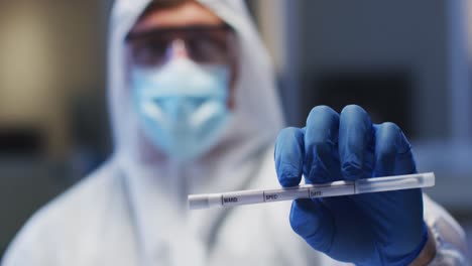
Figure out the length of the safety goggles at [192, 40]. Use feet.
The longest measurement of the safety goggles at [192, 40] is around 0.5 feet.
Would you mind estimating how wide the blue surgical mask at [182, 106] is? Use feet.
The blue surgical mask at [182, 106] measures 0.5 feet across.
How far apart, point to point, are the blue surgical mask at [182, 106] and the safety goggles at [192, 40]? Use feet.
Straight-line distance, the blue surgical mask at [182, 106] to the safety goggles at [192, 40]: 0.3 feet.
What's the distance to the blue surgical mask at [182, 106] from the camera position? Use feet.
From where the picture was taken, the blue surgical mask at [182, 106] is about 4.2 feet away.
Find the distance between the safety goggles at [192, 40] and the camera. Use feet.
From where the picture was taken, the safety goggles at [192, 40] is about 4.2 feet away.
